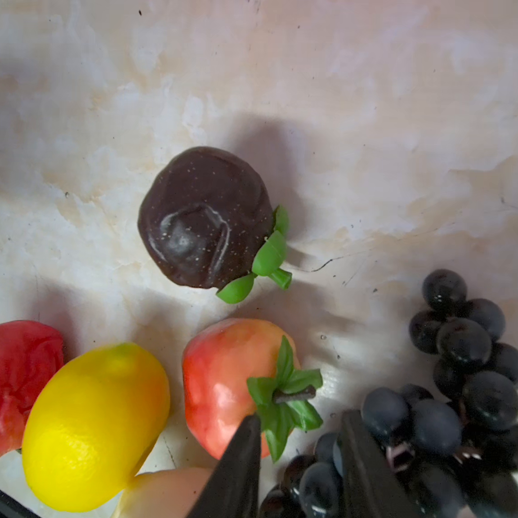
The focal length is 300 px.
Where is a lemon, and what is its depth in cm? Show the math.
Pixel: (96, 420)
Opposite edges: (40, 393), (145, 457)
Apparent span = √((145 − 40)² + (457 − 393)²) = 123 px
Real span ≈ 6.0 cm
Depth = focal length × real span ÷ apparent span = 300 × 6.0 ÷ 123 = 14.6 cm
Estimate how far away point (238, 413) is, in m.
0.12
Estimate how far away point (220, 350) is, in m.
0.13
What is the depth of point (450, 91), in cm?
14.2
